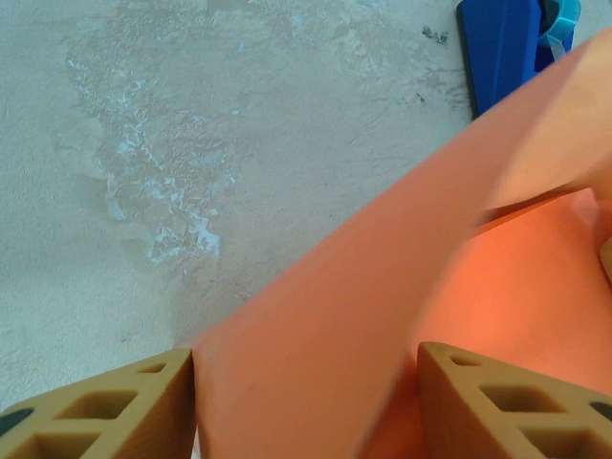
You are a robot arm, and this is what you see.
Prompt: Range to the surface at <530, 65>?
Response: roughly 29.3 centimeters

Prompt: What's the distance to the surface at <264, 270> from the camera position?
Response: roughly 23.6 centimeters

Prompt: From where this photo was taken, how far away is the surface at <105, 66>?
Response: roughly 22.7 centimeters

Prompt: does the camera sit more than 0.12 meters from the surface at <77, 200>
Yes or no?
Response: yes

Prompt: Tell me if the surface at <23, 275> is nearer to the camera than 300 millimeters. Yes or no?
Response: yes

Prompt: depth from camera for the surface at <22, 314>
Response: roughly 18.6 centimeters

